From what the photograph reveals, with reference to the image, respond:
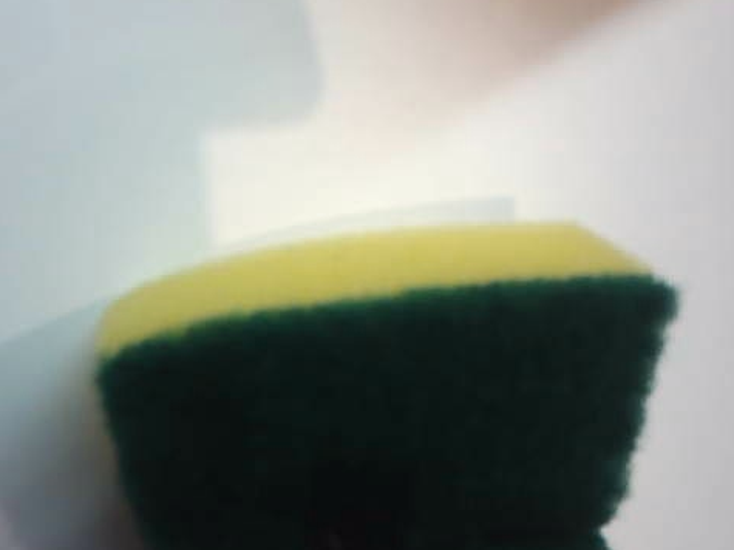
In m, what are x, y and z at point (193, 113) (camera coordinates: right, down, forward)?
(-0.021, -0.020, 0.085)

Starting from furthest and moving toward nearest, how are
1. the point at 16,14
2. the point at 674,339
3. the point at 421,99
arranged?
1. the point at 674,339
2. the point at 421,99
3. the point at 16,14

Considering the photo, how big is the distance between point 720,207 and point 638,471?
5.1cm

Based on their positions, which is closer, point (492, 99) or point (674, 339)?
point (492, 99)

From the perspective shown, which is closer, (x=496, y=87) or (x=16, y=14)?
(x=16, y=14)

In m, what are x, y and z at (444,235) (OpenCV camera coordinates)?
(0.011, -0.006, 0.101)

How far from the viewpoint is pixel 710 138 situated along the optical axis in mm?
131

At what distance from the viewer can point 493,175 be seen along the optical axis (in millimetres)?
108

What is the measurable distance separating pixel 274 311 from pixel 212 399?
1.2 cm

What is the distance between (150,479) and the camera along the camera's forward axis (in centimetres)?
8.0

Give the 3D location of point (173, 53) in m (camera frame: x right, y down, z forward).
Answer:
(-0.023, -0.026, 0.084)

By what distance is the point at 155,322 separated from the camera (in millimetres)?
79

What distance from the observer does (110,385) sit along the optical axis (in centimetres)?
7.8

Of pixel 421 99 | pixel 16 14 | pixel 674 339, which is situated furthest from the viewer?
pixel 674 339

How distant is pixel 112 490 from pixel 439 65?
71 mm

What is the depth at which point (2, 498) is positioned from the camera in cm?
7.7

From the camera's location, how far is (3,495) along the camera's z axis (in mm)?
77

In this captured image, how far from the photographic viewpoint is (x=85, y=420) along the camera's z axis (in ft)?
0.255

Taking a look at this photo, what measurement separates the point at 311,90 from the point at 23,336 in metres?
0.046

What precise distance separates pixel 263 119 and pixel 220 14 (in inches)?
0.52

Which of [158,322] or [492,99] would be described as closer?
[158,322]

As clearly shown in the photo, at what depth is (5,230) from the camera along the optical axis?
0.076m
